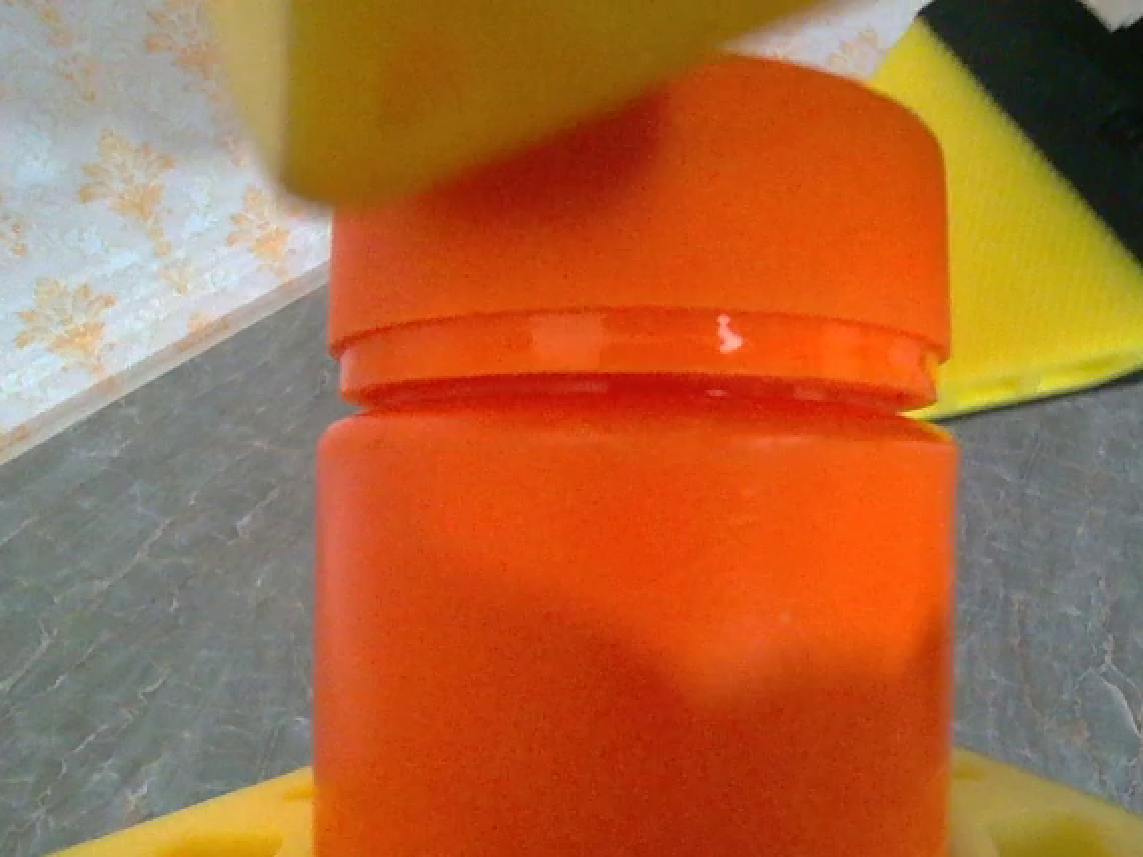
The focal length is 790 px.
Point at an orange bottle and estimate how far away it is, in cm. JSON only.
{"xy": [636, 513], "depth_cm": 5.1}
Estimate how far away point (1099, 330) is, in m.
0.096
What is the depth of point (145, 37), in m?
0.457
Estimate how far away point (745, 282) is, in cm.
5.2
